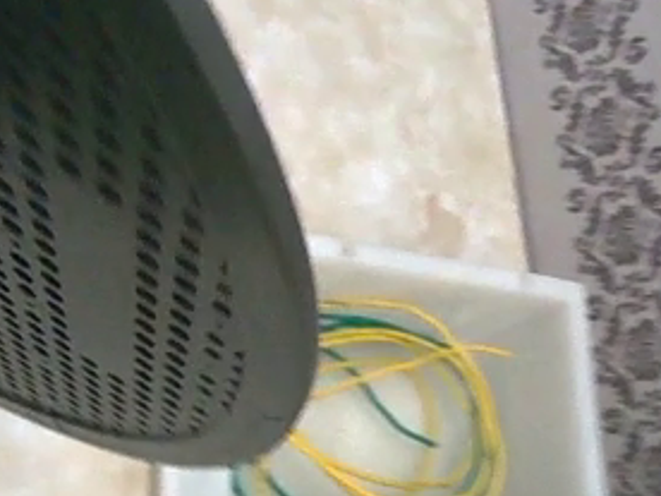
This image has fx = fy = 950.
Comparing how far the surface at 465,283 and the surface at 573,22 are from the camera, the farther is the surface at 573,22.
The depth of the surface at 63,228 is 0.106 m.
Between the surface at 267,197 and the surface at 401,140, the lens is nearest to the surface at 267,197.
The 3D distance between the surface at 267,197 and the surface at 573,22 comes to 0.468 m.
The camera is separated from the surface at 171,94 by 0.074 m.
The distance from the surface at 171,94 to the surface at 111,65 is 0.005 m.
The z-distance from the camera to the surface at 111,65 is 0.076 m.
